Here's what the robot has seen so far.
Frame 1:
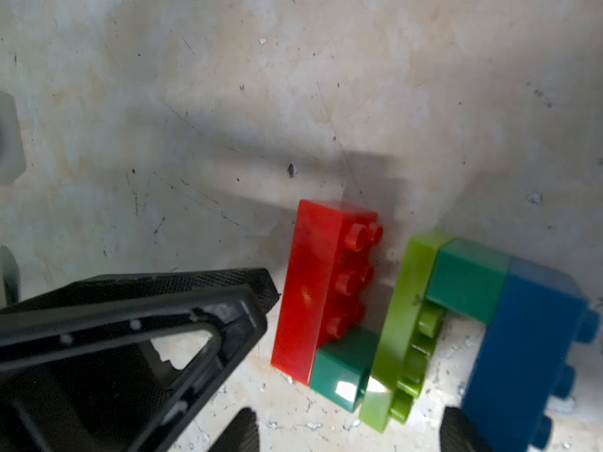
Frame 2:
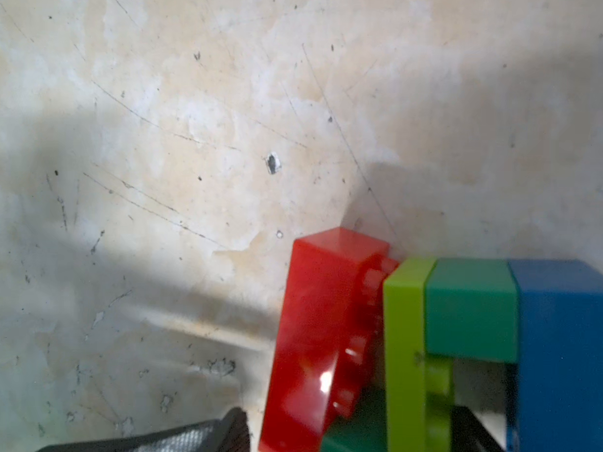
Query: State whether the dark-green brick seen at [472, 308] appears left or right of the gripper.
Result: right
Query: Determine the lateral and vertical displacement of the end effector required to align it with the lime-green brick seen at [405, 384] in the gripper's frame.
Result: right 16 mm / up 23 mm
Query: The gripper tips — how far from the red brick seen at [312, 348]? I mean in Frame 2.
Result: 24 mm
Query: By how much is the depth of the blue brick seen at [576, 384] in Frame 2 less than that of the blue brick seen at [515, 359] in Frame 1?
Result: 23 mm
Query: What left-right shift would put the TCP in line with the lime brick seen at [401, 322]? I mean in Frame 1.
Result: right 19 mm
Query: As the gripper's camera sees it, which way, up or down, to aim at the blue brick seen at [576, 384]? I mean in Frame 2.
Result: up
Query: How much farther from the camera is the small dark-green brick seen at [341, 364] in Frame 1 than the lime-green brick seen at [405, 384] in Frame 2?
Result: 37 mm
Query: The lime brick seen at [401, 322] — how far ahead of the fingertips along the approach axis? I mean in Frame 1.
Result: 20 mm
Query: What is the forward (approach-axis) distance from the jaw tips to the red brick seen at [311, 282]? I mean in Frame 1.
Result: 38 mm
